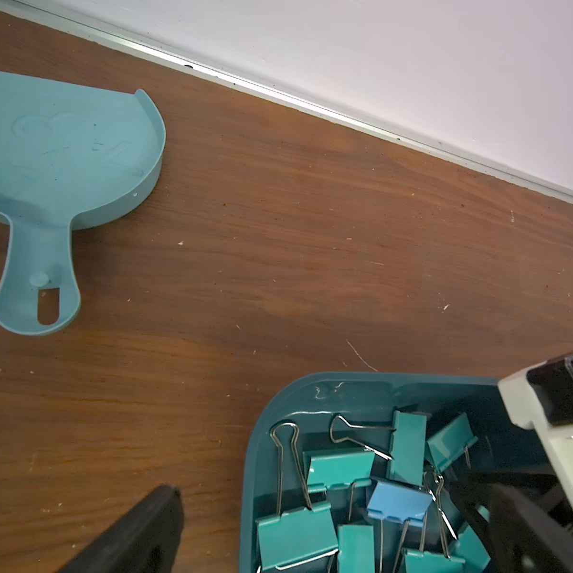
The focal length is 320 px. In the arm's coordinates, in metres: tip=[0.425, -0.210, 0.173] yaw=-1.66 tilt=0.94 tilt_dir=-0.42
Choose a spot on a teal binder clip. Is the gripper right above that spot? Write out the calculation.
Teal binder clip: at (297, 535)
Spot straight below the gripper: (241, 467)
Offset right in the picture ≈ 0.038 m
Offset up in the picture ≈ -0.039 m
Picture right, in the arm's axes = (cos(yaw), sin(yaw)) = (cos(-1.66), sin(-1.66)) = (-0.089, -0.996)
Picture up, in the arm's axes = (-sin(yaw), cos(yaw)) = (0.996, -0.089)
Move = offset right × picture right + offset up × picture up = 0.038 × (-0.089, -0.996) + (-0.039) × (0.996, -0.089) = (-0.042, -0.034) m
Target = tip + move = (0.425, -0.210) + (-0.042, -0.034) = (0.383, -0.244) m
Distance to move = √((-0.042)² + (-0.034)²) = 0.054 m
Lined up (within 0.02 m)? 0.054 ≥ 0.02, so no
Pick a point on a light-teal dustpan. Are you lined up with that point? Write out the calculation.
Light-teal dustpan: at (45, 152)
Spot straight below the gripper: (241, 467)
Offset right in the picture ≈ -0.162 m
Offset up in the picture ≈ 0.195 m
Picture right, in the arm's axes = (cos(yaw), sin(yaw)) = (cos(-1.66), sin(-1.66)) = (-0.089, -0.996)
Picture up, in the arm's axes = (-sin(yaw), cos(yaw)) = (0.996, -0.089)
Move = offset right × picture right + offset up × picture up = -0.162 × (-0.089, -0.996) + 0.195 × (0.996, -0.089) = (0.209, 0.144) m
Target = tip + move = (0.425, -0.210) + (0.209, 0.144) = (0.634, -0.066) m
Distance to move = √(0.209² + 0.144²) = 0.254 m
Lined up (within 0.02 m)? 0.254 ≥ 0.02, so no
